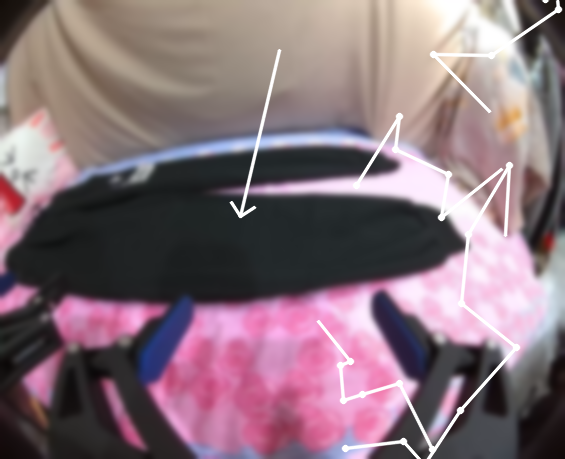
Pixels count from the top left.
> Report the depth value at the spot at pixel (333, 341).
Around 6.6 inches
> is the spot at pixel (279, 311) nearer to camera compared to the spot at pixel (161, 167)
Yes
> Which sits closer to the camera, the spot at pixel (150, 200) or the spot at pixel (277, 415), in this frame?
The spot at pixel (277, 415)
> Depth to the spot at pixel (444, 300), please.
Around 7.2 inches
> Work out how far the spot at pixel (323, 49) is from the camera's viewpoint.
Around 15.0 inches
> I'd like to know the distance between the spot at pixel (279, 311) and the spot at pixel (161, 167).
Around 16.6 inches
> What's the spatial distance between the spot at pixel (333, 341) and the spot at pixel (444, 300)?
Around 5.5 inches
